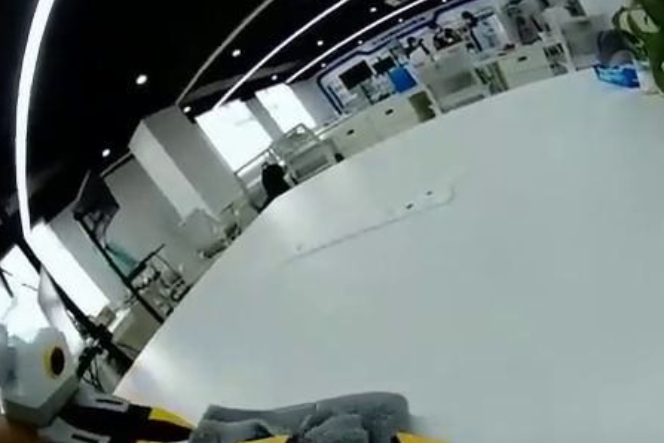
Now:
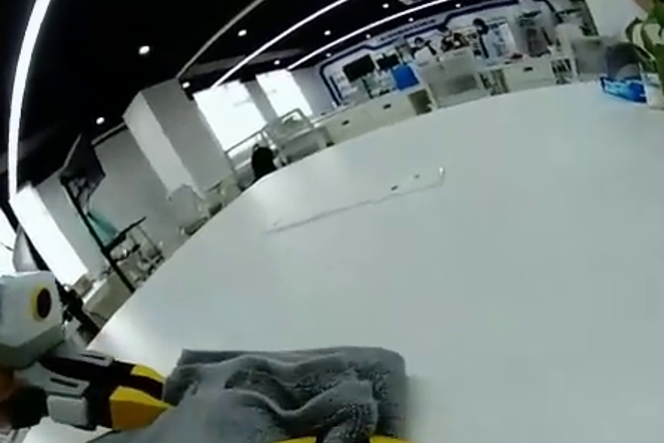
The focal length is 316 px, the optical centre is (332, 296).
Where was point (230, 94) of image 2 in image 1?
[232, 114]
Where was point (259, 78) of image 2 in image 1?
[258, 94]
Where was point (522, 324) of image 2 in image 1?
[529, 338]
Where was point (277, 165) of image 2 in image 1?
[288, 182]
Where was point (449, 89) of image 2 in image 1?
[447, 88]
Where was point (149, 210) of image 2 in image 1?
[165, 236]
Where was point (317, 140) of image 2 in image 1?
[324, 153]
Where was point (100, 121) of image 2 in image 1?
[106, 153]
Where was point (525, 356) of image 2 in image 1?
[532, 367]
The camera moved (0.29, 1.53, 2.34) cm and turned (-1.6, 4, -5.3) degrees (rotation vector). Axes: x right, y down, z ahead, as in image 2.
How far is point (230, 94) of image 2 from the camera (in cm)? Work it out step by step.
Match in image 1: (232, 114)
Lens distortion: too large to triangulate
Depth by eye ~ 495.2 cm
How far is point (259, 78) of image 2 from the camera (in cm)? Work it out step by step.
Match in image 1: (258, 94)
Lens distortion: too large to triangulate
Depth by eye ~ 522.3 cm
